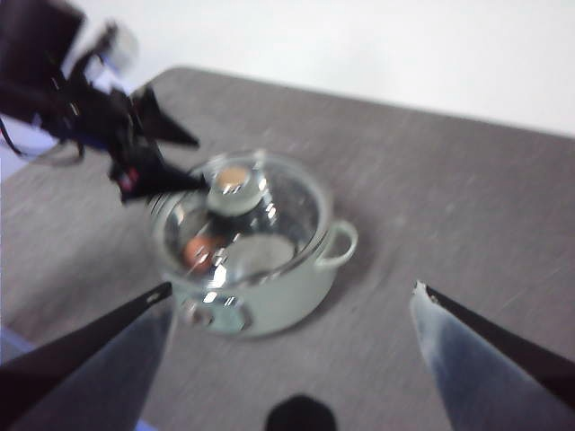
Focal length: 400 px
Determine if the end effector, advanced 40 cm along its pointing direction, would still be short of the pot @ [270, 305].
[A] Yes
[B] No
[B]
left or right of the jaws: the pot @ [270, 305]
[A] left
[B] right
[A]
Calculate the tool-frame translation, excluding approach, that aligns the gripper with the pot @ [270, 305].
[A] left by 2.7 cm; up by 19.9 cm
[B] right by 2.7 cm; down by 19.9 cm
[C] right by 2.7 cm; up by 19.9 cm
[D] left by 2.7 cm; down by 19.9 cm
[D]
